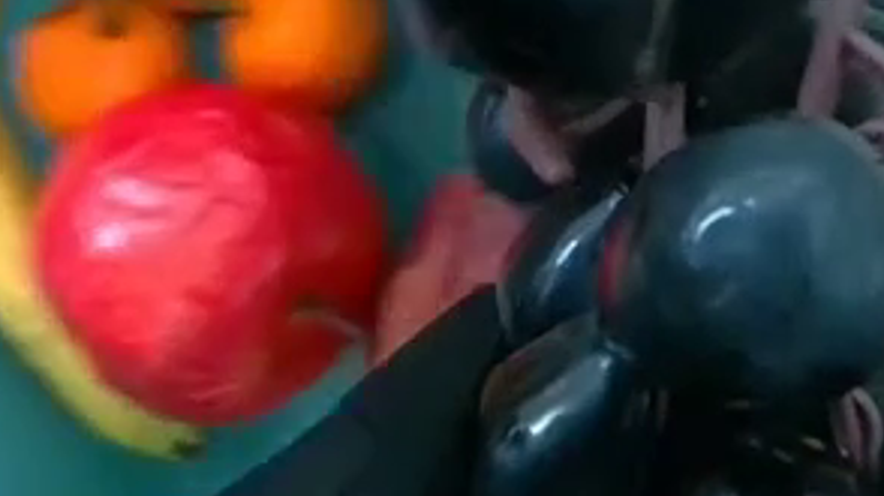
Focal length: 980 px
Q1. Does the red food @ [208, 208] measure narrower than 0.03 m? Reply YES or NO.
A1. NO.

Q2. left or right: which way must the red food shift to be centred horizontally in the frame?
A2. Right.

